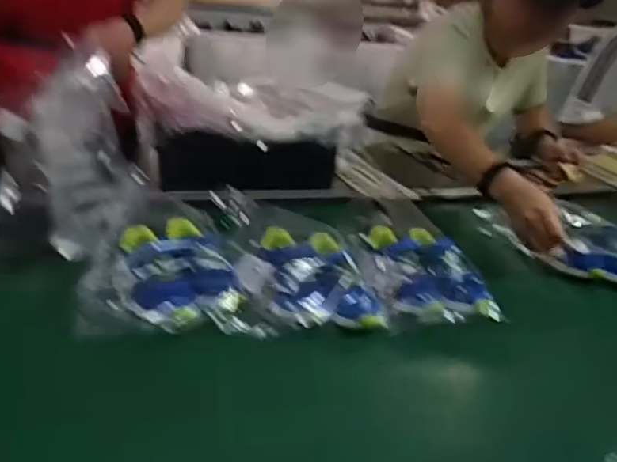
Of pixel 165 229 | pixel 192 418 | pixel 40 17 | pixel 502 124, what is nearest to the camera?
pixel 192 418

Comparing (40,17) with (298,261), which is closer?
(298,261)

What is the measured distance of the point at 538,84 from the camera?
1555 mm

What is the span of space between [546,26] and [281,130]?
585mm

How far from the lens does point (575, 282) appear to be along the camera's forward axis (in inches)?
40.64

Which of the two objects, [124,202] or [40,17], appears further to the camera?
[40,17]

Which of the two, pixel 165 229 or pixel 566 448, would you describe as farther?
pixel 165 229

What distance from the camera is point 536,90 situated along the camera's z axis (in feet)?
5.140

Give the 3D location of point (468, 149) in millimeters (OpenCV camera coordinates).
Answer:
(289, -149, 1058)

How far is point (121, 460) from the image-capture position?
1.749ft

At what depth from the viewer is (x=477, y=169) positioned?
1.035m

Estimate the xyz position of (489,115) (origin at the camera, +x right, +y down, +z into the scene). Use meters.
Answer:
(0.476, -0.304, 1.546)

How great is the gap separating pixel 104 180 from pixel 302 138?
1.232ft

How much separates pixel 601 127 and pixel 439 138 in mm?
736

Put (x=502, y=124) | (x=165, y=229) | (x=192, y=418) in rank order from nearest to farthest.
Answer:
(x=192, y=418) < (x=165, y=229) < (x=502, y=124)

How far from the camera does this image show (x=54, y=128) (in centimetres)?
79.0

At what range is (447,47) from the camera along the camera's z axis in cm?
131.2

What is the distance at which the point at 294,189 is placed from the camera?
118.1 centimetres

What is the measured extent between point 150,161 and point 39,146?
0.355 meters

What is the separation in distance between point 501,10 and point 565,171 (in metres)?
0.404

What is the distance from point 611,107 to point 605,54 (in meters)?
0.153

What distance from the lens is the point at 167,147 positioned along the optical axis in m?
1.140

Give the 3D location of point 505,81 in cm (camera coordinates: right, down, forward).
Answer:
(50.3, -38.3, 149.6)
